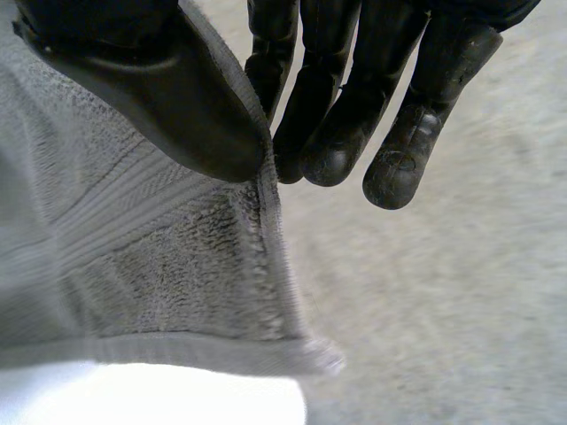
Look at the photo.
depth reading for the spot at [523, 38]: 21.8in
depth reading for the spot at [490, 282]: 23.5in
the spot at [539, 14] range from camera: 21.3in
the spot at [536, 57] depth from viewpoint: 21.6in
